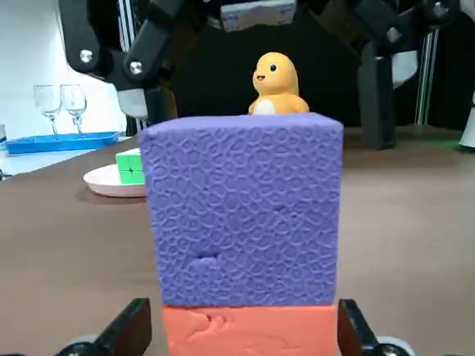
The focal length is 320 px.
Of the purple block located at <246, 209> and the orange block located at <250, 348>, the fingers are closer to the orange block.
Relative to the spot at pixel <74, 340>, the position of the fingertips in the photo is higher.
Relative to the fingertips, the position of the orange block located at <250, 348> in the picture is lower.
